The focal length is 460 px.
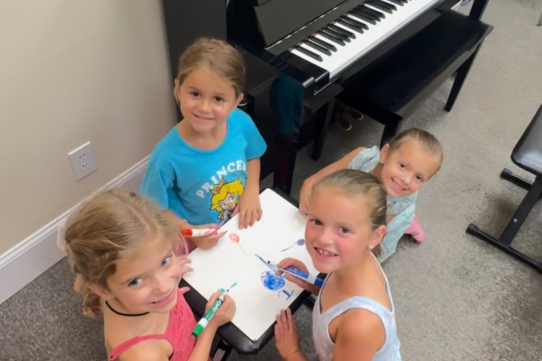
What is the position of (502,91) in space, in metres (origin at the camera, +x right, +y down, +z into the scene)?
(1.33, -0.51, 2.63)

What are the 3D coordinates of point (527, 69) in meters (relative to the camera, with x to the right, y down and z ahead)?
(1.57, -0.68, 2.80)

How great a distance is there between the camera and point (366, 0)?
171 centimetres

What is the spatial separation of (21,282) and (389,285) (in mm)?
1346

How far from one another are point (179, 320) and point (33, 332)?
2.66ft

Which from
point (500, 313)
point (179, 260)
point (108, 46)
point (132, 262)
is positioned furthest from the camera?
point (500, 313)

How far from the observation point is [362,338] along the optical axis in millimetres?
914

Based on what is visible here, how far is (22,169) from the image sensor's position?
1.42 m

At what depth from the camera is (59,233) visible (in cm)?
106

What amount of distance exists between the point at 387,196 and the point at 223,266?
21.9 inches

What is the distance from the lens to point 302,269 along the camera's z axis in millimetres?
1141

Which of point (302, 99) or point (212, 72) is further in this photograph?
point (302, 99)

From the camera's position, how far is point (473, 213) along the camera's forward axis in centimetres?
202

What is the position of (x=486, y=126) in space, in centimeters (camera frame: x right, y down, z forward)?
(114, -29, 243)

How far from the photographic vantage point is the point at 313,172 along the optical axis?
2135mm

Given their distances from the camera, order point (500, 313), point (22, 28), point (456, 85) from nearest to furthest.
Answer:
point (22, 28) → point (500, 313) → point (456, 85)

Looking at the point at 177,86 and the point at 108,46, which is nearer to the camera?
the point at 177,86

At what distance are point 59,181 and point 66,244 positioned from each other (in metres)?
0.82

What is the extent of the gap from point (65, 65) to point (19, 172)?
1.19 ft

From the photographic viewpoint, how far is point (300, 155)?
7.23ft

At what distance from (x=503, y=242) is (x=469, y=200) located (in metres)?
0.25

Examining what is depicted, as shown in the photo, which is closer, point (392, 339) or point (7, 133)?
point (392, 339)

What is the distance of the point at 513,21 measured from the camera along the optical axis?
3186 mm
